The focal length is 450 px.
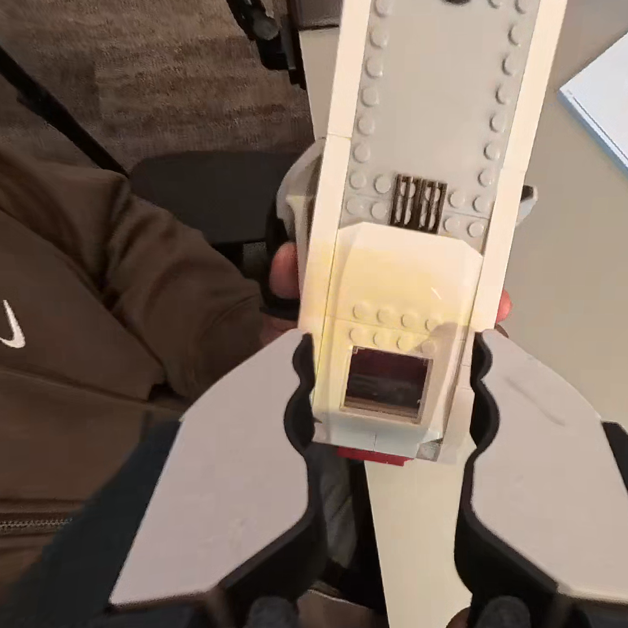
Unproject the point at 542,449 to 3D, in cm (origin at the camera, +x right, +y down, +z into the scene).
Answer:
(4.3, 2.5, 7.6)

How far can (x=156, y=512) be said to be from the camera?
0.249ft

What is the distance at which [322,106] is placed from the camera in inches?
16.54

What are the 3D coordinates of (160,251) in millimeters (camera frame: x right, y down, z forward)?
(-114, -45, 394)

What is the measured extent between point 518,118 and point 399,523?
1.018 feet

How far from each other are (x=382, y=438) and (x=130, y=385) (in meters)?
0.240

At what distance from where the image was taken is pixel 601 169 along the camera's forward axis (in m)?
0.384

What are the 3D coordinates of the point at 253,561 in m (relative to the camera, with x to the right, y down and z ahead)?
(-0.008, 0.036, 0.065)

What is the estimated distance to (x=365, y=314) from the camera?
0.150m

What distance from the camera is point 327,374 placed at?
0.156 metres

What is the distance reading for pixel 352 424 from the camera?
0.516ft

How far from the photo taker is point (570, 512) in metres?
0.063

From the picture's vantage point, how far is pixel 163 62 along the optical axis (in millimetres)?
1448

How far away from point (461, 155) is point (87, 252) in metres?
0.313

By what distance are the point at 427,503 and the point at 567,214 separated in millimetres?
278

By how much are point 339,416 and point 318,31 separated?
0.391 metres

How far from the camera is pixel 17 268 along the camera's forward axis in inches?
12.62
